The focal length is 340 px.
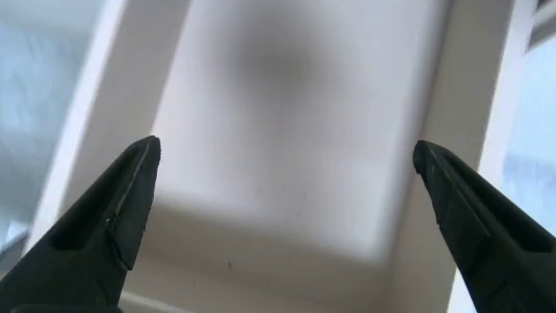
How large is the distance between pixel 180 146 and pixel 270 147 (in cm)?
11.2

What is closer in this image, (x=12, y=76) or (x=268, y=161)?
(x=268, y=161)

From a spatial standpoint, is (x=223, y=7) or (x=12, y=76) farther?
(x=12, y=76)

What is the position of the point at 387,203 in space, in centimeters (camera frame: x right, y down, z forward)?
(12.6, 5.4, 40.0)

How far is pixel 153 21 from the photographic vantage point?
0.349 m

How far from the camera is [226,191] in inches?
16.23

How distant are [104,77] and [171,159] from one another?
14.5cm

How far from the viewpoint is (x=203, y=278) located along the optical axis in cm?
39.0

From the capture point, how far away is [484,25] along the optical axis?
31.1 centimetres

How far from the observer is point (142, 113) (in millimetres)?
384

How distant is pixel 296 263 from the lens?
0.405 metres

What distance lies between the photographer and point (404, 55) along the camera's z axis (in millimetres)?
402

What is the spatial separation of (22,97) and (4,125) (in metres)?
0.079

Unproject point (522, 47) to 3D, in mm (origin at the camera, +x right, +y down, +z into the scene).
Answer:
(192, -86, 274)

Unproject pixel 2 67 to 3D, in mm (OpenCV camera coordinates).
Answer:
(-673, -219, 798)

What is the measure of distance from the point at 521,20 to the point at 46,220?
16.38 inches

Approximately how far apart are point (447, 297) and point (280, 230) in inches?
7.47

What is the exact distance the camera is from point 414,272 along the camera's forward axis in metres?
0.341

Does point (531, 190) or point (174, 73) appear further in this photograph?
point (531, 190)

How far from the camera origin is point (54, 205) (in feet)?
0.921

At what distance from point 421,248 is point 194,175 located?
26.3cm
